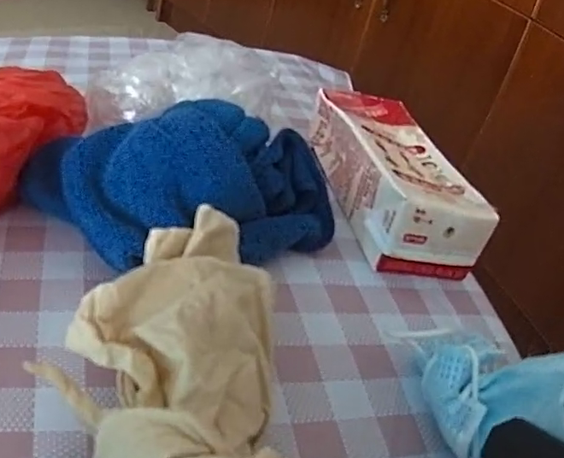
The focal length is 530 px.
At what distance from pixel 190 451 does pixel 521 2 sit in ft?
3.201

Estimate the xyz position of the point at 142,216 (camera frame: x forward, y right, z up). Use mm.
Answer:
(165, -45, 5)

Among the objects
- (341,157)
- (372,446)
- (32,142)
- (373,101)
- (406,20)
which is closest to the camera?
(372,446)

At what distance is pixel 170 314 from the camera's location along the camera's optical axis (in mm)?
115

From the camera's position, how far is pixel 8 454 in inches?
4.34

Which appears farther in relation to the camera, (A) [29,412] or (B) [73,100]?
(B) [73,100]

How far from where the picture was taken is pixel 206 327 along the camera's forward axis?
116mm

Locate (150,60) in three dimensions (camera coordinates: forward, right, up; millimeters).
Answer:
(222, -55, 78)

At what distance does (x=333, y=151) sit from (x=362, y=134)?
0.025 metres

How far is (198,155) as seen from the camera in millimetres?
171

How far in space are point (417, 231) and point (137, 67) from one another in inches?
5.34

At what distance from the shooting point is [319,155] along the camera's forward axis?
0.278m

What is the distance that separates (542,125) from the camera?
32.76 inches

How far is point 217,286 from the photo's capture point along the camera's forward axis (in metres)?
0.124

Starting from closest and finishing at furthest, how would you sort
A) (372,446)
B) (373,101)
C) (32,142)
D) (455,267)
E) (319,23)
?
1. (372,446)
2. (32,142)
3. (455,267)
4. (373,101)
5. (319,23)

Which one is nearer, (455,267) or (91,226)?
(91,226)

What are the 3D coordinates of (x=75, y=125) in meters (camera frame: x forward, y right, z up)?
(0.186, -0.076, 0.042)

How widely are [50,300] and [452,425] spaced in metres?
0.132

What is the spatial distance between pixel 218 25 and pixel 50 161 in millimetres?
1663

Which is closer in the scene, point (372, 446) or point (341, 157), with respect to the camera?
point (372, 446)

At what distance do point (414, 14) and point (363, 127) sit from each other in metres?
0.918

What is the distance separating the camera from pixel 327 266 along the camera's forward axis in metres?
0.209

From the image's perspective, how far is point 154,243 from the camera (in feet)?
0.436
